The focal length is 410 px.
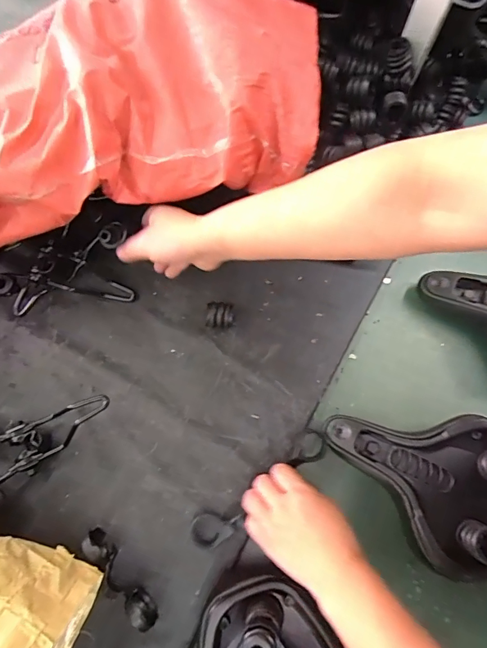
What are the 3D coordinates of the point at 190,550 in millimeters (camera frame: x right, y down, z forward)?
(-65, 279, 502)

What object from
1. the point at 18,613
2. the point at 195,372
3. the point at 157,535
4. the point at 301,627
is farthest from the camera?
the point at 195,372

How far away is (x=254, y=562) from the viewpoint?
0.521 m

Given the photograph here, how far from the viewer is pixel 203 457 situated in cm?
54.2

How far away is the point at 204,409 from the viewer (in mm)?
561

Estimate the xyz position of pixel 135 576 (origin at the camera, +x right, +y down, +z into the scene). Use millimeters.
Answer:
(-131, 307, 495)

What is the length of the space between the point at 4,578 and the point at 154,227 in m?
0.386

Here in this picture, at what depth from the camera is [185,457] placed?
0.541 m

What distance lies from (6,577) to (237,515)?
0.249 m

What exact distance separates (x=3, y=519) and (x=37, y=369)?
191 millimetres

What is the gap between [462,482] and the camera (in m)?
0.531

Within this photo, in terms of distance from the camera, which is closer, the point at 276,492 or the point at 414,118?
the point at 276,492

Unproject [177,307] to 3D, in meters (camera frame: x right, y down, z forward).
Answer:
(-0.098, -0.025, 0.608)

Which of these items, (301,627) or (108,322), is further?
(108,322)

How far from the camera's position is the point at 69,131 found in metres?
0.444

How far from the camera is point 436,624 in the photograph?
0.494 metres

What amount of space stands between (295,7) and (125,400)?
0.567 metres

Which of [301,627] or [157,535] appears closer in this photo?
[301,627]

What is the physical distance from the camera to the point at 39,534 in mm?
503

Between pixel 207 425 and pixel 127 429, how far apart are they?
0.352ft

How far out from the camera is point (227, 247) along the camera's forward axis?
0.437 metres

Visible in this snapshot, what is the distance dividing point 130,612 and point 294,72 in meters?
0.668

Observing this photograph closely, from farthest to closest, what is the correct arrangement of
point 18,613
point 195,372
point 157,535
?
point 195,372 → point 157,535 → point 18,613
